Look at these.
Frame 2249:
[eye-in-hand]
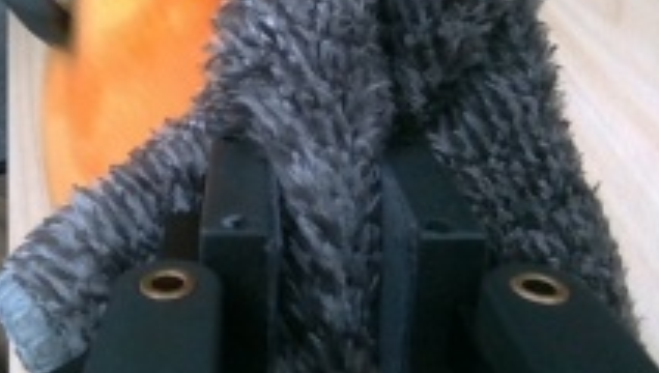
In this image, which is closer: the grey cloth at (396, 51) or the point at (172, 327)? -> point at (172, 327)
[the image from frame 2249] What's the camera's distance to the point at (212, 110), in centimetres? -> 8.8
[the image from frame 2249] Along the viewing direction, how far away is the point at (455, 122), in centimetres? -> 9.4
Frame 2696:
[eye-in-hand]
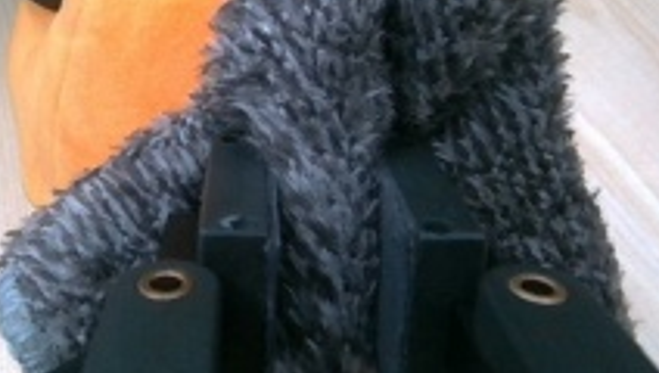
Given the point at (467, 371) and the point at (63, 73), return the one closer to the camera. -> point at (467, 371)
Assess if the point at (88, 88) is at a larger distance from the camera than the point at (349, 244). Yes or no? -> Yes.
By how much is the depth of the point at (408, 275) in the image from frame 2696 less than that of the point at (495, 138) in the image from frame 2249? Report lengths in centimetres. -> 2.0
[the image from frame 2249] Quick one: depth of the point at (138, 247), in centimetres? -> 8.4
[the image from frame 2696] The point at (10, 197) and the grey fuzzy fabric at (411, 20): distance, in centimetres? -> 20.4
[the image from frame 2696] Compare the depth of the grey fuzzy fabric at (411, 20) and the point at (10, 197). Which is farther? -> point at (10, 197)
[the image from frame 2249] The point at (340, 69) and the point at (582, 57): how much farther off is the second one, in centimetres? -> 17.0
